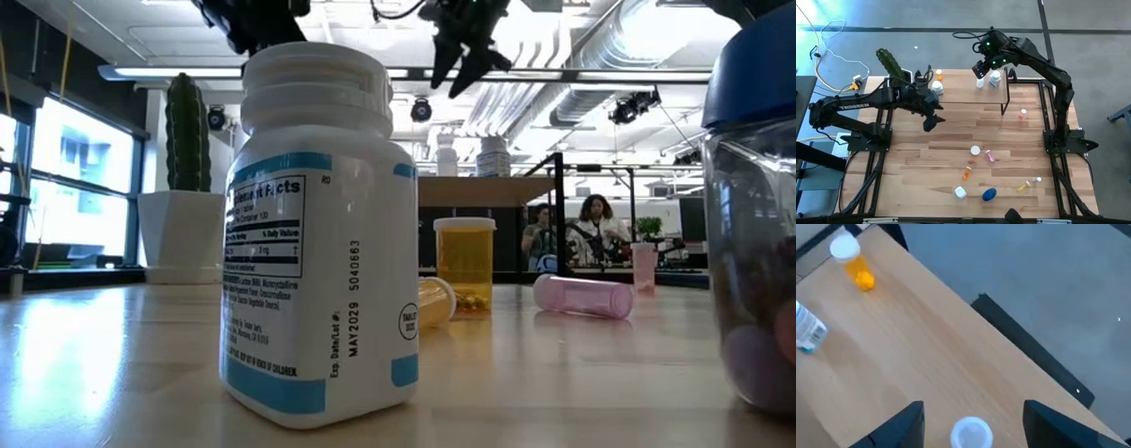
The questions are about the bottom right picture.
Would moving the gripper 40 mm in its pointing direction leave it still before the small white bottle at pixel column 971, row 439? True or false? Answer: True
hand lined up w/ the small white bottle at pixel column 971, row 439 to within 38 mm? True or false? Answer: False
